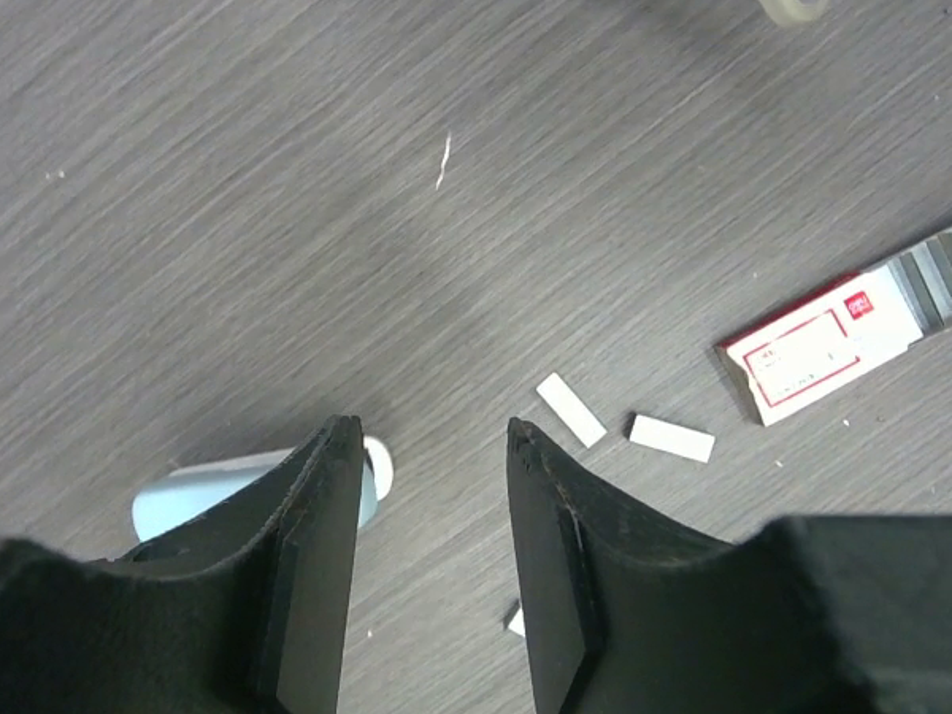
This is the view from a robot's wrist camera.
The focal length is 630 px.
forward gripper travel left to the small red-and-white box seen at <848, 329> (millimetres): 92
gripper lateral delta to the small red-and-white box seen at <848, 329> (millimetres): 175 to the right
